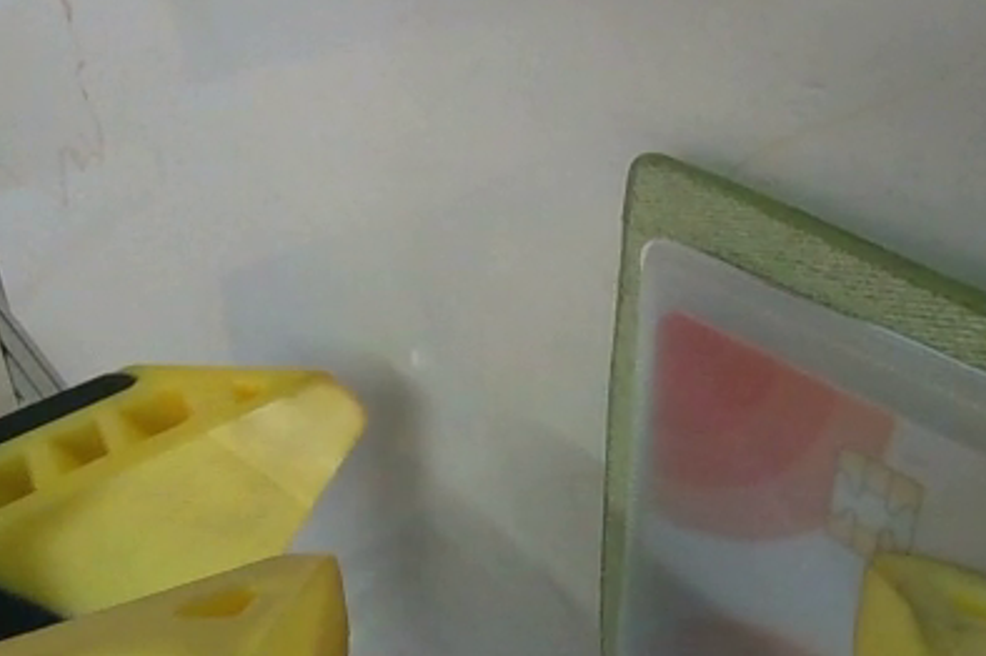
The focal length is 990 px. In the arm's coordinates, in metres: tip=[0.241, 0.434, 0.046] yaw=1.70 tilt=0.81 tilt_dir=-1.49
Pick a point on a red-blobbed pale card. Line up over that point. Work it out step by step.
Red-blobbed pale card: pixel (742, 401)
Where the gripper would land: (745, 501)
Error right in the picture ≈ -0.003 m
Error up in the picture ≈ 0.011 m
Picture right, in the arm's axes = (cos(yaw), sin(yaw)) = (cos(1.70), sin(1.70)) = (-0.129, 0.992)
Picture up, in the arm's axes = (-sin(yaw), cos(yaw)) = (-0.992, -0.129)
Move = error right × picture right + error up × picture up = -0.003 × (-0.129, 0.992) + 0.011 × (-0.992, -0.129) = (-0.011, -0.004) m
New position = tip + move = (0.241, 0.434) + (-0.011, -0.004) = (0.230, 0.430) m
Length of the move = √((-0.011)² + (-0.004)²) = 0.012 m
Lined up before the move (within 0.02 m)? 0.012 < 0.02, so yes
